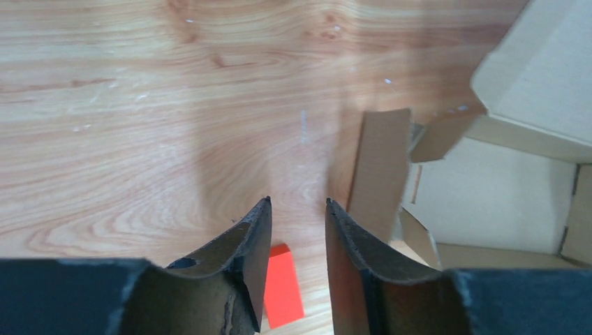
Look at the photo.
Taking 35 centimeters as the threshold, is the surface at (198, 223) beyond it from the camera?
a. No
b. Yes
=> a
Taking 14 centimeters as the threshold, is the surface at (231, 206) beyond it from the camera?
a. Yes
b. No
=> a
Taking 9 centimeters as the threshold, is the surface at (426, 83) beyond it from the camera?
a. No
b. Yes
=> b
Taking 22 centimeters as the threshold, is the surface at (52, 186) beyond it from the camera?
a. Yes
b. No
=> b
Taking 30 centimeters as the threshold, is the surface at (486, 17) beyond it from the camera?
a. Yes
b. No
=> b
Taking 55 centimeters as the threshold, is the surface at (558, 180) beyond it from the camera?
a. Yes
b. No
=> b
